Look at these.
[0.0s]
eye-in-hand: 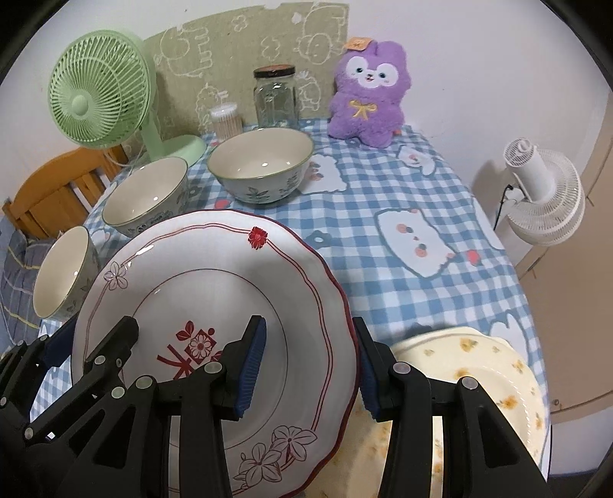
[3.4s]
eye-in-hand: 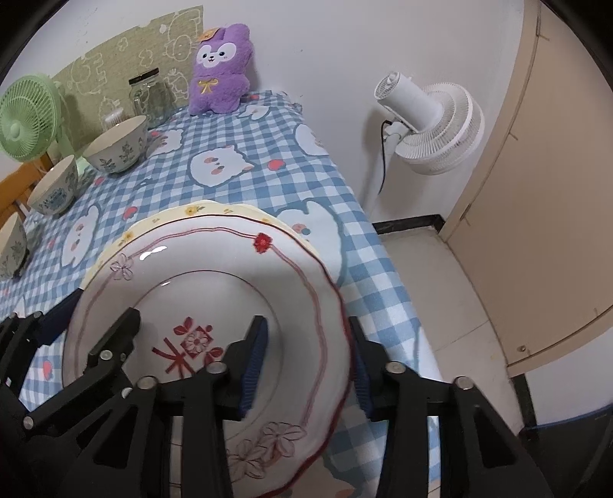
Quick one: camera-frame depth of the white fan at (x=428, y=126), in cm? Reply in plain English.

The white fan at (x=428, y=126) has a depth from the camera of 44.1 cm.

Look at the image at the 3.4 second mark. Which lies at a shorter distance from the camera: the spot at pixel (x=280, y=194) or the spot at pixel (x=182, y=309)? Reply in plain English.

Between the spot at pixel (x=280, y=194) and the spot at pixel (x=182, y=309), the one closer to the camera is the spot at pixel (x=182, y=309).

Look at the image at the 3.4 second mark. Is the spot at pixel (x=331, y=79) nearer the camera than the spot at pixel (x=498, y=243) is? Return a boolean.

True

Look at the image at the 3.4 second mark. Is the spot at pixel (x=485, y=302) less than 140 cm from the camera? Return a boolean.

True

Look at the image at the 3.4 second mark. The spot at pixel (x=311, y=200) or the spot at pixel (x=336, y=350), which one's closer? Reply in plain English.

Between the spot at pixel (x=336, y=350) and the spot at pixel (x=311, y=200), the one more in the foreground is the spot at pixel (x=336, y=350).

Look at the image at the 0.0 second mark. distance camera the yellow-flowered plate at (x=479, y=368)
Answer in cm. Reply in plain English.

The yellow-flowered plate at (x=479, y=368) is at a depth of 12.8 cm.

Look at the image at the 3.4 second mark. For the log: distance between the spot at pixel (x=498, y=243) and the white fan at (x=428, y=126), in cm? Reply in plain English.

The spot at pixel (x=498, y=243) and the white fan at (x=428, y=126) are 72.2 cm apart.

